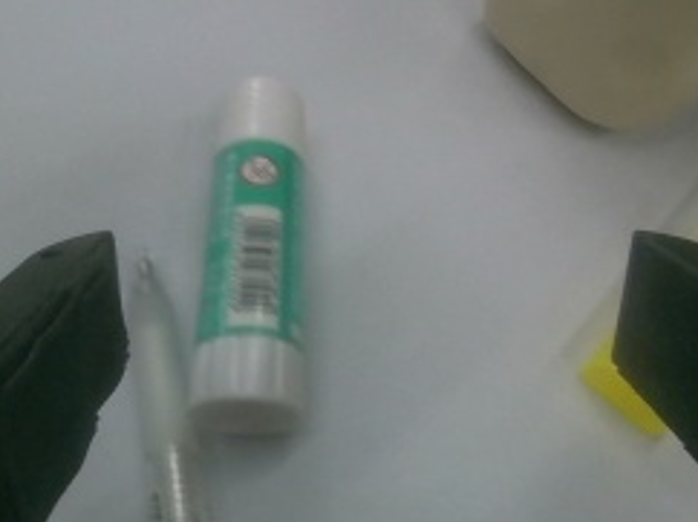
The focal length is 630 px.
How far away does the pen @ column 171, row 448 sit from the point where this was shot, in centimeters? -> Maybe 14.5 centimeters.
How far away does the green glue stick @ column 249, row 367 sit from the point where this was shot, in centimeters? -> Maybe 13.4 centimeters.
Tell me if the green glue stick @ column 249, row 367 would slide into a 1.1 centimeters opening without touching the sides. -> no
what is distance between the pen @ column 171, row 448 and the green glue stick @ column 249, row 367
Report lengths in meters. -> 0.031 meters or so.
